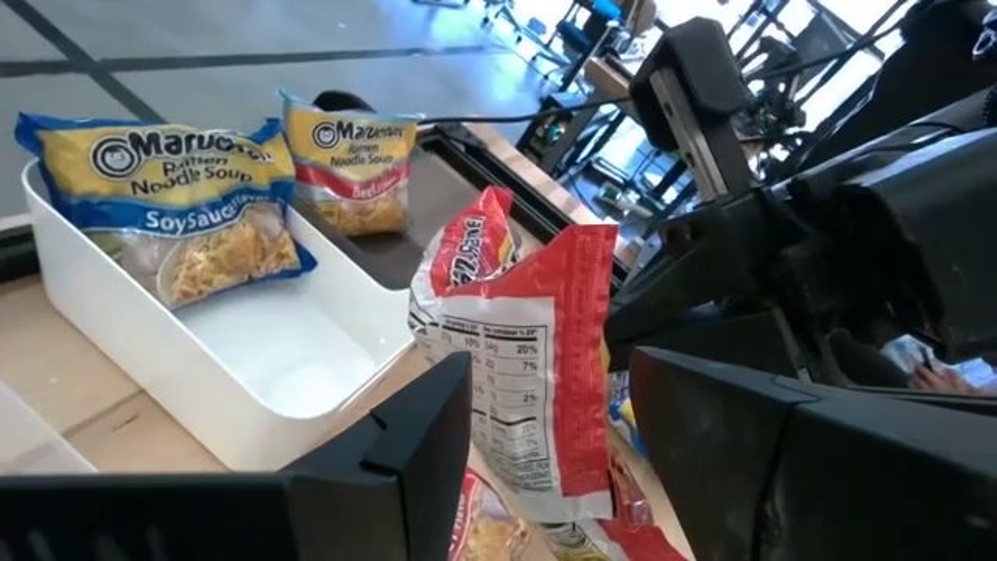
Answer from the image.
**Measure how far the soy sauce packet at (173, 194) is from the gripper's fingertips.**
11 inches

**how far in front of the tool tip is the white bin at (267, 366), along the approach**
7 inches

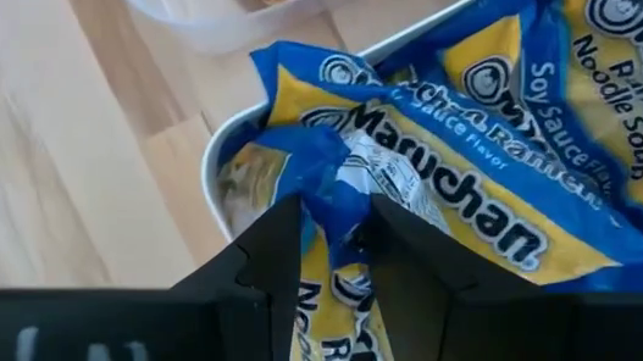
**how far in front of the tool tip is the blue packet at (439, 183), along the approach**
1 inch

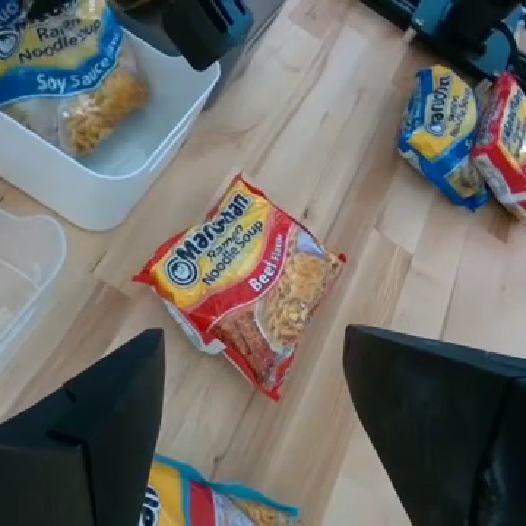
**how far in front of the tool tip is the red Beef packet at (241, 282), along the approach**
8 inches

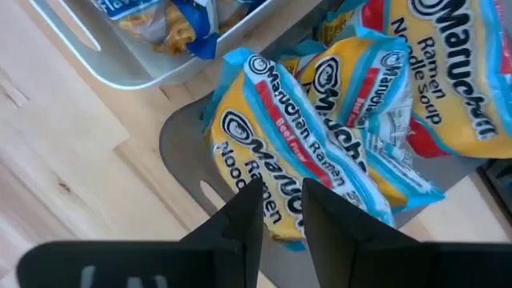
**how far in front of the tool tip is the white bin at (120, 48), along the approach**
5 inches

